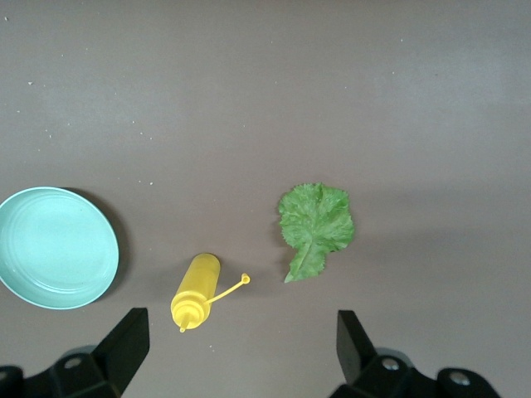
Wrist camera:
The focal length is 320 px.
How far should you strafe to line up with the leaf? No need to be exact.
right 90 mm
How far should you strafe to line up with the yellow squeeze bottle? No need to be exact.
left 75 mm
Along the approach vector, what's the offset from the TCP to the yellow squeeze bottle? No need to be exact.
around 212 mm
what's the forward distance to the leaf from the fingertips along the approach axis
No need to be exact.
around 336 mm
